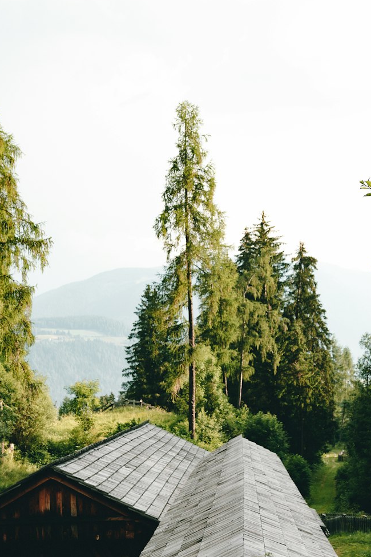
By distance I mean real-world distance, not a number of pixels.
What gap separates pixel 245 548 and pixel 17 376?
19579 mm

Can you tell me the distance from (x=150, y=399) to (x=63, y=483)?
32127mm

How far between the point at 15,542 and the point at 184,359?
15.0 meters

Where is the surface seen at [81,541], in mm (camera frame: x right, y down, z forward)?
(-2209, 5610, 11503)

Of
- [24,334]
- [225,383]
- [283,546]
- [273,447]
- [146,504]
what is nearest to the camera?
[283,546]

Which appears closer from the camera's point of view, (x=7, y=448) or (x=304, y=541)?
(x=304, y=541)

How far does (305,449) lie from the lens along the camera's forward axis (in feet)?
127

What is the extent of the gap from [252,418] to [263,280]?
33.6 feet

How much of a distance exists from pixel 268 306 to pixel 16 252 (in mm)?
20700

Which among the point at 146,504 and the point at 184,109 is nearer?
the point at 146,504

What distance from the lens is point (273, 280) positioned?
38.8 m

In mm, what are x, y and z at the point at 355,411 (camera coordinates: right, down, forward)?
(9607, 7485, 30806)

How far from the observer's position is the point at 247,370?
36590 mm

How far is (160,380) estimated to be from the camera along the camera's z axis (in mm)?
43335

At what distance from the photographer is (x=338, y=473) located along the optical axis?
115ft

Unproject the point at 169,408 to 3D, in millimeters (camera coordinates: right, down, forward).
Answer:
(-1157, 9631, 40729)

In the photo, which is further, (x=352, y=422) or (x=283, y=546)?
(x=352, y=422)

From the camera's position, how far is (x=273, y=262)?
42129 mm

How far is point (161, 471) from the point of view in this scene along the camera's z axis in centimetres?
1390

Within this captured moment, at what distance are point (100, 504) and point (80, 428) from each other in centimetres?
1467

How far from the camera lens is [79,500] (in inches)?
446

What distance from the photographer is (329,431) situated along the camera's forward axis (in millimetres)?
39685

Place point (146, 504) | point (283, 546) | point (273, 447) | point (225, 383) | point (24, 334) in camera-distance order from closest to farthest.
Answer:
1. point (283, 546)
2. point (146, 504)
3. point (24, 334)
4. point (273, 447)
5. point (225, 383)
